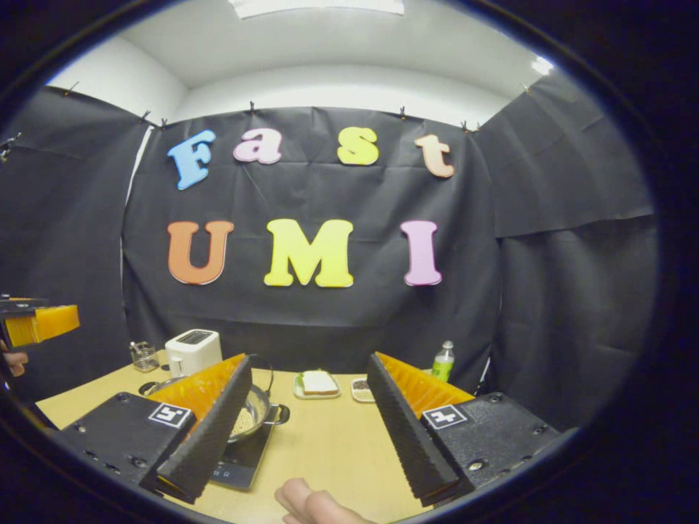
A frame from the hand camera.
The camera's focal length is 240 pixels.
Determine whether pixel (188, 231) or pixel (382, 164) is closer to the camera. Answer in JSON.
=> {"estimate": "pixel (188, 231)"}
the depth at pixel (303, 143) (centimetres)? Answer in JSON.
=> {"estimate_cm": 100.8}
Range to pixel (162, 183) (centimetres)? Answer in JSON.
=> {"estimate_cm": 79.6}
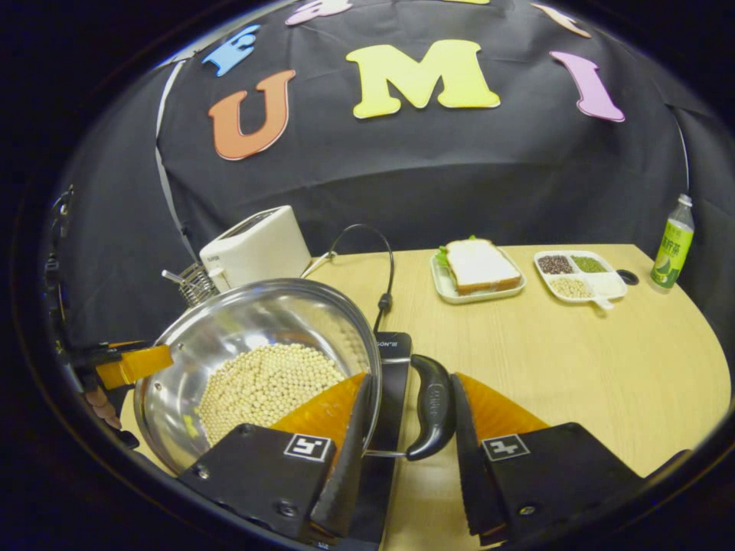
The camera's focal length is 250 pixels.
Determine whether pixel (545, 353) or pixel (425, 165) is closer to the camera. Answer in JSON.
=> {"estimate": "pixel (545, 353)"}
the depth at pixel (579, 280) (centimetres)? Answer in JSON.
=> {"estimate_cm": 30.0}
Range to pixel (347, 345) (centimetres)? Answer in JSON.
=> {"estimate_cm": 19.7}
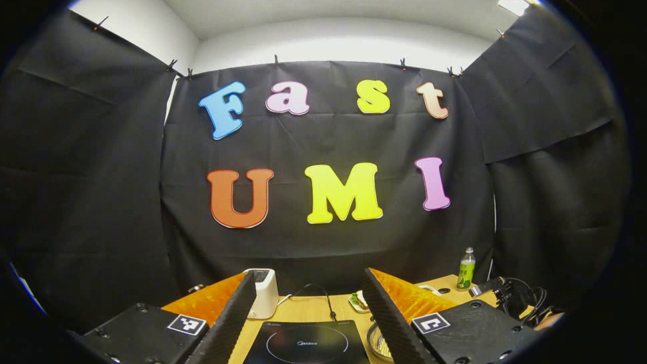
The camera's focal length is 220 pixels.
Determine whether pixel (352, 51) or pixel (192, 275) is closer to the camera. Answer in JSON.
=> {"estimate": "pixel (192, 275)"}
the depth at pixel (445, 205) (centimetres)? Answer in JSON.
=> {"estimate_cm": 87.8}
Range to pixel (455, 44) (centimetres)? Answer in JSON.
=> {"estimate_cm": 122.4}
